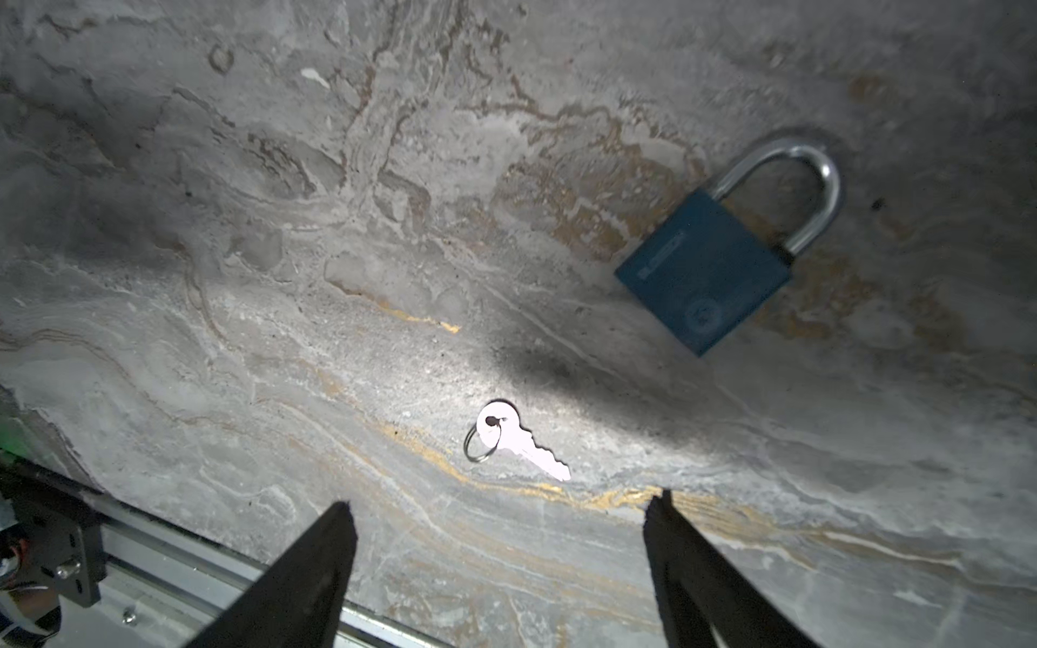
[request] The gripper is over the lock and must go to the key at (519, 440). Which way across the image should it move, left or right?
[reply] left
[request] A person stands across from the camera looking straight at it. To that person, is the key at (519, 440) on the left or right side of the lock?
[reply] right
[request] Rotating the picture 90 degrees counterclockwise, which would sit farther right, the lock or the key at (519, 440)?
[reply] the key
